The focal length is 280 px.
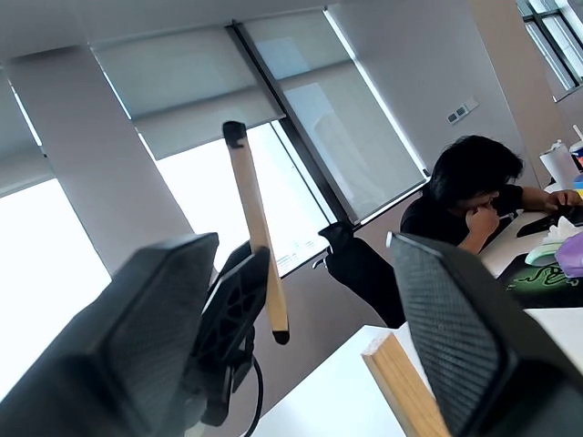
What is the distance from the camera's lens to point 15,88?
1583 mm

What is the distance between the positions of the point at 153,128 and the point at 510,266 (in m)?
2.163

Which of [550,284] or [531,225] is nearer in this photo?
[550,284]

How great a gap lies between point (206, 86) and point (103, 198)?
1.150 m

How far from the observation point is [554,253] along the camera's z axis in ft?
2.137

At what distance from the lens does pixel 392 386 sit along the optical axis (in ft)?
0.789

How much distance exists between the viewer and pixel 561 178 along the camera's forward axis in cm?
104.1

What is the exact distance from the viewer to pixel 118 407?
6.1 cm

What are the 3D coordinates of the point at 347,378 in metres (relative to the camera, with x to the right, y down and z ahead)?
(0.128, 0.364, 0.688)

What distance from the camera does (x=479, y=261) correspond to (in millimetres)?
67

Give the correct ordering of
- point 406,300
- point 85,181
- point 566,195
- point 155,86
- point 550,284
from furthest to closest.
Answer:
point 155,86
point 85,181
point 566,195
point 550,284
point 406,300

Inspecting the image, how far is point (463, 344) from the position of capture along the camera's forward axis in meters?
0.060

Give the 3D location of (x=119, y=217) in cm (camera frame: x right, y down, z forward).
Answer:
(-103.9, -8.6, 163.3)

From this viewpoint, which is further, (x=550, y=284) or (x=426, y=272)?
(x=550, y=284)

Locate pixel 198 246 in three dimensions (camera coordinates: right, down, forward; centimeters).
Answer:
(-3.0, 0.4, 8.5)

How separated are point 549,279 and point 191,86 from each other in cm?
235.3

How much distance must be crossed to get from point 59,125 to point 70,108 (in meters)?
0.121

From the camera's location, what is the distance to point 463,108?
2.114 meters

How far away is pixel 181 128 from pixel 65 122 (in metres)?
0.671

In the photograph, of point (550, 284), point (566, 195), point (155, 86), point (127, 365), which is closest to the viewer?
point (127, 365)

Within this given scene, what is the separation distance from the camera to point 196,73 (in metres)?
2.137

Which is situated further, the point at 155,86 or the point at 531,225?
the point at 155,86

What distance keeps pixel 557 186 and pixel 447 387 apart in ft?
4.671
